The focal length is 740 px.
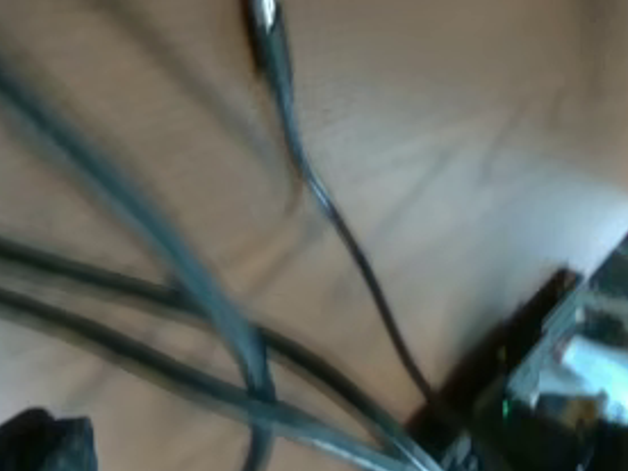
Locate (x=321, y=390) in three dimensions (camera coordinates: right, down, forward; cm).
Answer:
(0.5, 7.6, 37.3)

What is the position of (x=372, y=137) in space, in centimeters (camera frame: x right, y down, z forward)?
(2.6, -4.3, 32.3)

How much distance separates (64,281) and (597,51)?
17.87 inches

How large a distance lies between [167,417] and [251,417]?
57mm

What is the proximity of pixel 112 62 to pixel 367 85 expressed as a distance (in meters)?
0.13

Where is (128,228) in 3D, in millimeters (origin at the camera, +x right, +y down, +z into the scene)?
(-56, -2, 228)

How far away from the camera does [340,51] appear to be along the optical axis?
10.98 inches

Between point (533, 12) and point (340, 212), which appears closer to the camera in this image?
point (340, 212)

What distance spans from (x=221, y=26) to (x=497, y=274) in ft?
1.18

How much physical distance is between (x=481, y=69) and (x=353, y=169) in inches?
4.50

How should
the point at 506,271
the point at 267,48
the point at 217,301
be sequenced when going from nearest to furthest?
the point at 267,48, the point at 217,301, the point at 506,271

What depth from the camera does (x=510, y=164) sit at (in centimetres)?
47.4

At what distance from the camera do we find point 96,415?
9.77 inches

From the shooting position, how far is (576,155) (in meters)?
0.59

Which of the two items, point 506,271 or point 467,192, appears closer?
point 467,192

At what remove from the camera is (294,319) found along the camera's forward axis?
1.071 feet

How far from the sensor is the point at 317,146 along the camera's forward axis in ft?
0.96

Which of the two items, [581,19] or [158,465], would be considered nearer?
[158,465]

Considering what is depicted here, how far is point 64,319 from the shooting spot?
0.728 feet

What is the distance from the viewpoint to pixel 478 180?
0.44 metres

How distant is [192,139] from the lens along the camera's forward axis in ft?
0.77

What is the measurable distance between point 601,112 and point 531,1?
0.24 metres

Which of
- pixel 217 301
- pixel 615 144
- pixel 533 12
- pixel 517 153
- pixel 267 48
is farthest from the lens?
pixel 615 144
